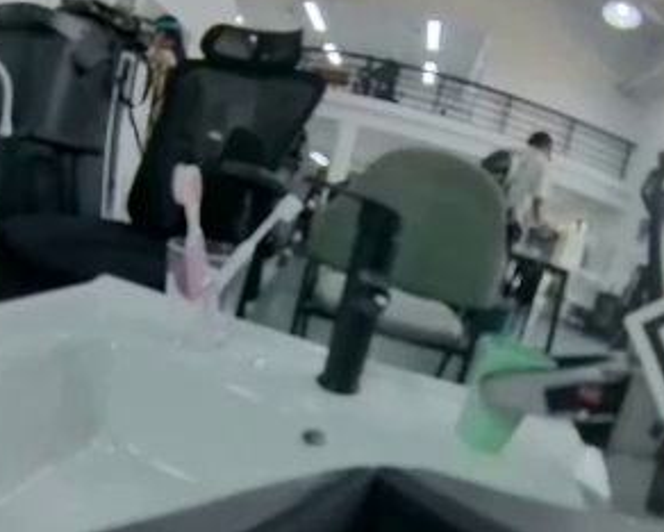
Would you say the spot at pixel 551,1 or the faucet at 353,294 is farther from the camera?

spot at pixel 551,1

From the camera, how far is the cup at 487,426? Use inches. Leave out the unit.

9.7

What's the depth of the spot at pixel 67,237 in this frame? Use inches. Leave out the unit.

25.2

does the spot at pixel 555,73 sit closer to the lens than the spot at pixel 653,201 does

No.

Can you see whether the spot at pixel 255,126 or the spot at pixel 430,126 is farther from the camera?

spot at pixel 430,126

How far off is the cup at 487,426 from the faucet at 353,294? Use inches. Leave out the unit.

6.3

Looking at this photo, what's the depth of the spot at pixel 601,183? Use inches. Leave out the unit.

184.1

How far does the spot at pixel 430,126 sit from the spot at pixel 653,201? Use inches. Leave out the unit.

195.1

